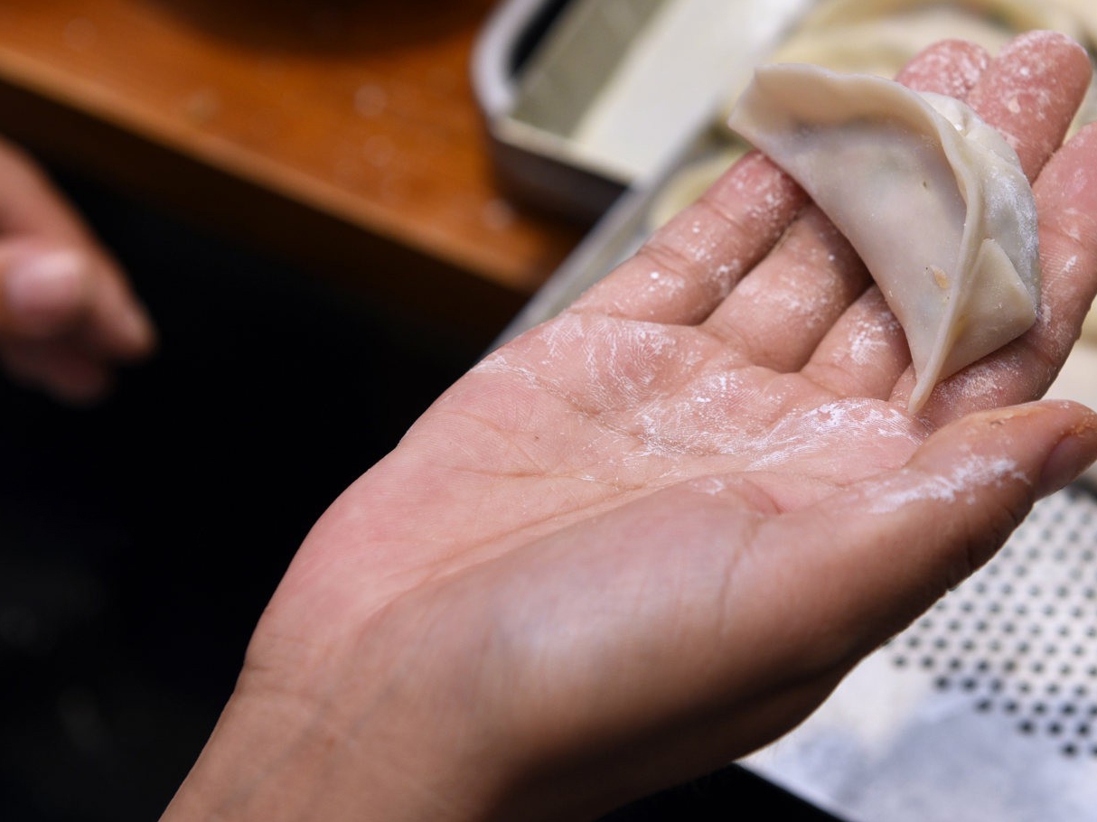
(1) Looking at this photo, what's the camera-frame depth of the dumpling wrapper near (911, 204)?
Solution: approx. 16.2 inches
